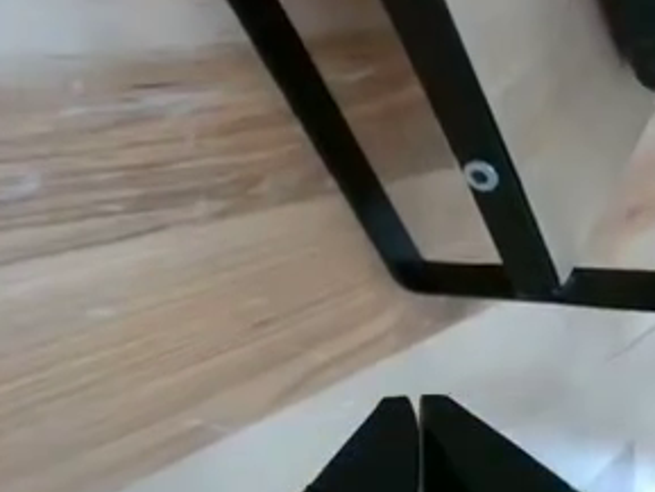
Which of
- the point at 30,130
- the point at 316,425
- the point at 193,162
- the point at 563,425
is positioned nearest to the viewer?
the point at 30,130

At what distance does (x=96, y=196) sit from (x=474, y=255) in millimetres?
119

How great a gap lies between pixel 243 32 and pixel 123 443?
0.08 metres

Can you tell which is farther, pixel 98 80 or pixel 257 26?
pixel 257 26

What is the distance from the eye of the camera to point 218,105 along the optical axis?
14.7cm

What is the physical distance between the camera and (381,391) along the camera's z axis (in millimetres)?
186

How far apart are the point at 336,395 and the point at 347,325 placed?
1.7 cm

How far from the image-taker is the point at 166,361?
0.14 meters

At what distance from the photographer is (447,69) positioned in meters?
0.13

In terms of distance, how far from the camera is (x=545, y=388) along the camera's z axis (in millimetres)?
249

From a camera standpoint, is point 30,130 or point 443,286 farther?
point 443,286

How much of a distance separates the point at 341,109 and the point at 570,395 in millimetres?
151

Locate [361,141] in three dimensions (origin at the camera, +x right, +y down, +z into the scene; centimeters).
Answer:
(0.8, -2.5, 17.8)

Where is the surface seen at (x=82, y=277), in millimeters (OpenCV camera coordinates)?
(-42, 6, 127)

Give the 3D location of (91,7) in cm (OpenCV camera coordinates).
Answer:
(-4.0, -4.0, 12.8)

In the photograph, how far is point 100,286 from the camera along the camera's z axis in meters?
0.13

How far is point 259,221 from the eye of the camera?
0.508ft

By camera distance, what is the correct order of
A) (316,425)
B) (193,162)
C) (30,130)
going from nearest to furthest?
(30,130), (193,162), (316,425)

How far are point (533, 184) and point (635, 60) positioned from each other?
0.219ft

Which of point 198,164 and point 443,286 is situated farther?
point 443,286

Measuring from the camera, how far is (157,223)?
0.14 meters

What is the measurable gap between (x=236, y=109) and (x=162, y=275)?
37 millimetres

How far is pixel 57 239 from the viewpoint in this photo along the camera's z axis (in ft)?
0.41
